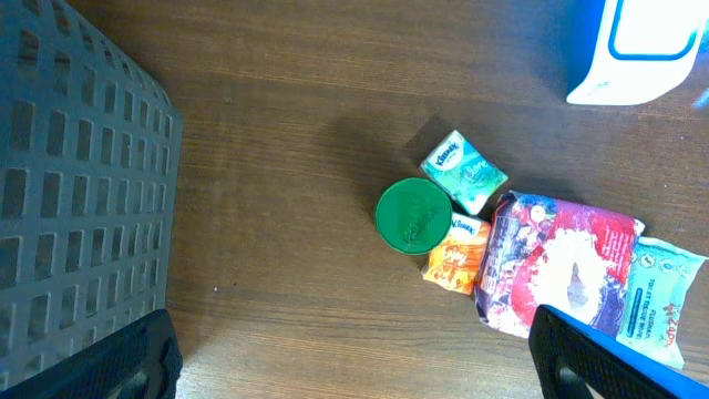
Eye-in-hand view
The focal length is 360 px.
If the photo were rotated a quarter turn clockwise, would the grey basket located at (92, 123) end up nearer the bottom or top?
Top.
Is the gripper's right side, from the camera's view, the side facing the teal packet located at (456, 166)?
Yes.
